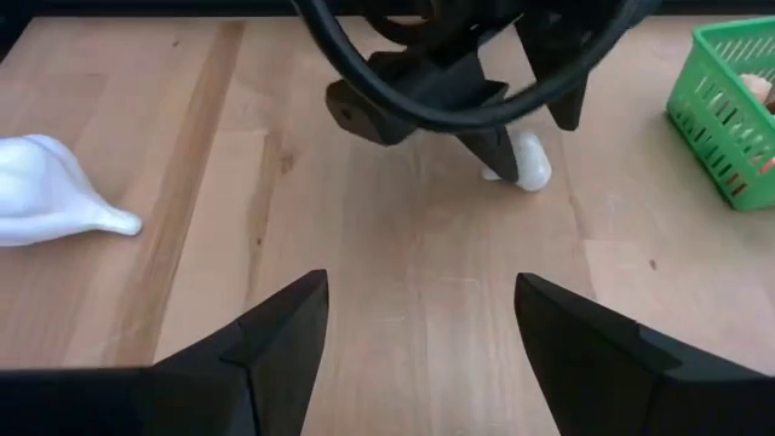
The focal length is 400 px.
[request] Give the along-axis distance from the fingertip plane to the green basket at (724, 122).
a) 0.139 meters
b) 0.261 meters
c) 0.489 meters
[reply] a
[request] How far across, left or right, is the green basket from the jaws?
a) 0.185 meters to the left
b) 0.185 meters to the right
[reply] b
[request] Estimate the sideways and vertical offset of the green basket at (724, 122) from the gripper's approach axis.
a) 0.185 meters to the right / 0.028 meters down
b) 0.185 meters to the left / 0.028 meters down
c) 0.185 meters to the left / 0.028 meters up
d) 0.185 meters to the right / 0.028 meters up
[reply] d
